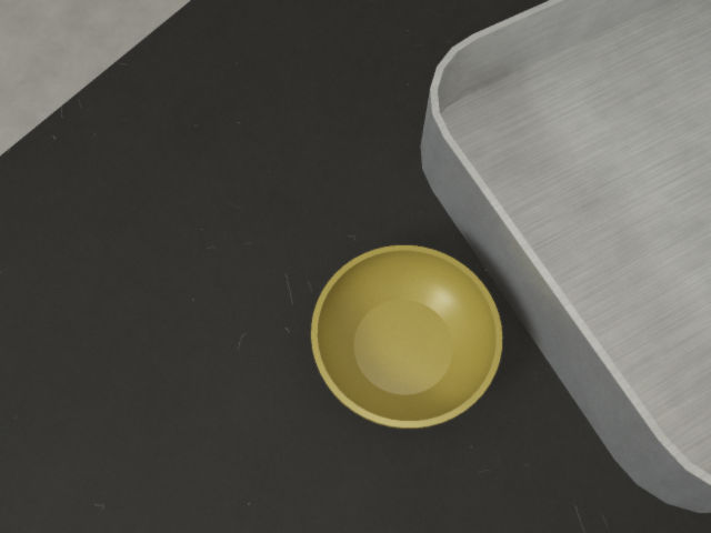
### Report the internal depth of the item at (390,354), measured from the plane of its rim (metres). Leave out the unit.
0.025

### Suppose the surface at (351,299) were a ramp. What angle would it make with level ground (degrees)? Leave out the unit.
42

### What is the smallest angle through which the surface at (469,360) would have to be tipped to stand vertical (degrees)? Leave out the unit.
50

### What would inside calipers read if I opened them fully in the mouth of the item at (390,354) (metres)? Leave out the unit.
0.092

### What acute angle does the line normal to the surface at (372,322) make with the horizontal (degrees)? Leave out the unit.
90

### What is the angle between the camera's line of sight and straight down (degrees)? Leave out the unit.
24

